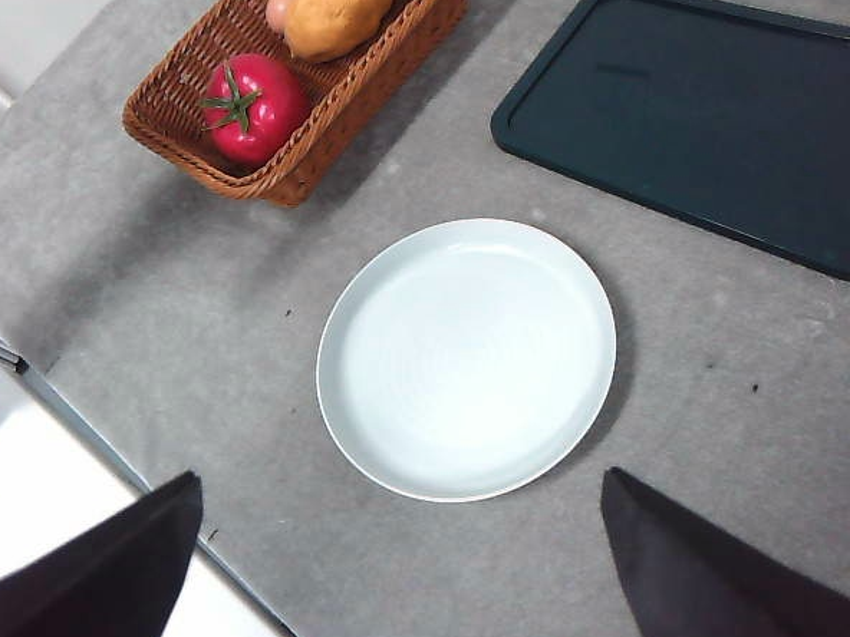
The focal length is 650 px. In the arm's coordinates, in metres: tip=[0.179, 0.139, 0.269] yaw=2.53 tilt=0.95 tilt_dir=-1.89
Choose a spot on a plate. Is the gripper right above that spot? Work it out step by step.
Plate: at (465, 359)
Spot straight below the gripper: (580, 628)
Offset right in the image ≈ -0.049 m
Offset up in the image ≈ 0.153 m
Image right, in the arm's axes = (cos(yaw), sin(yaw)) = (cos(2.53), sin(2.53)) = (-0.819, 0.574)
Image up, in the arm's axes = (-sin(yaw), cos(yaw)) = (-0.574, -0.819)
Move = offset right × image right + offset up × image up = -0.049 × (-0.819, 0.574) + 0.153 × (-0.574, -0.819) = (-0.048, -0.153) m
Goal = tip + move = (0.179, 0.139) + (-0.048, -0.153) = (0.131, -0.014) m
Length of the move = √((-0.048)² + (-0.153)²) = 0.160 m
Lined up (within 0.02 m)? 0.160 ≥ 0.02, so no
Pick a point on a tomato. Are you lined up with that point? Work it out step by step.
Tomato: at (253, 108)
Spot straight below the gripper: (580, 628)
Offset right in the image ≈ -0.186 m
Offset up in the image ≈ 0.354 m
Image right, in the arm's axes = (cos(yaw), sin(yaw)) = (cos(2.53), sin(2.53)) = (-0.819, 0.574)
Image up, in the arm's axes = (-sin(yaw), cos(yaw)) = (-0.574, -0.819)
Move = offset right × image right + offset up × image up = -0.186 × (-0.819, 0.574) + 0.354 × (-0.574, -0.819) = (-0.051, -0.397) m
Goal = tip + move = (0.179, 0.139) + (-0.051, -0.397) = (0.128, -0.258) m
Length of the move = √((-0.051)² + (-0.397)²) = 0.400 m
Lined up (within 0.02 m)? 0.400 ≥ 0.02, so no
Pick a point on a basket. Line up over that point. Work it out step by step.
Basket: at (312, 128)
Spot straight below the gripper: (580, 628)
Offset right in the image ≈ -0.132 m
Offset up in the image ≈ 0.313 m
Image right, in the arm's axes = (cos(yaw), sin(yaw)) = (cos(2.53), sin(2.53)) = (-0.819, 0.574)
Image up, in the arm's axes = (-sin(yaw), cos(yaw)) = (-0.574, -0.819)
Move = offset right × image right + offset up × image up = -0.132 × (-0.819, 0.574) + 0.313 × (-0.574, -0.819) = (-0.072, -0.332) m
Goal = tip + move = (0.179, 0.139) + (-0.072, -0.332) = (0.107, -0.193) m
Length of the move = √((-0.072)² + (-0.332)²) = 0.340 m
Already lined up (within 0.02 m)? 0.340 ≥ 0.02, so no
